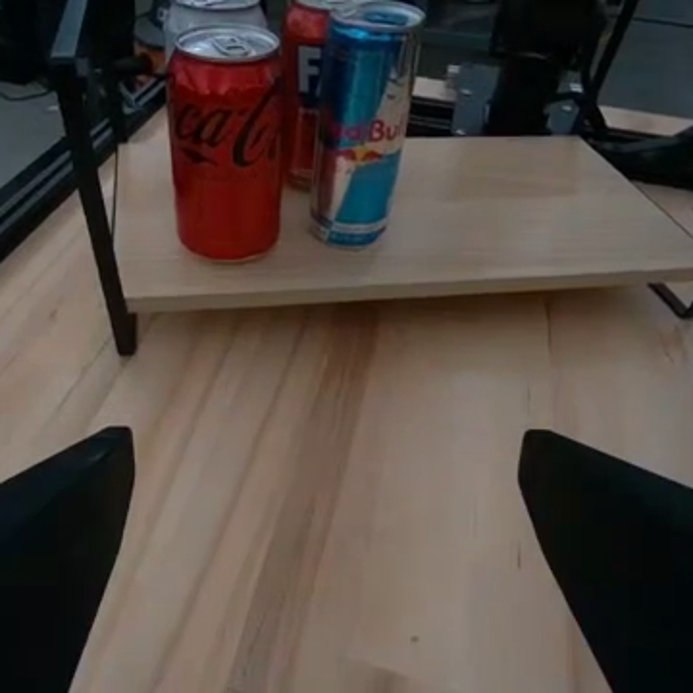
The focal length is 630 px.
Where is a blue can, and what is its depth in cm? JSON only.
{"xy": [370, 58], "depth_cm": 32.9}
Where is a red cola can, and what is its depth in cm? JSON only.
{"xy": [224, 89], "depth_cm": 31.0}
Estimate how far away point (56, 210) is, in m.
0.508
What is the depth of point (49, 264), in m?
0.456
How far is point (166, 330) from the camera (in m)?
0.410
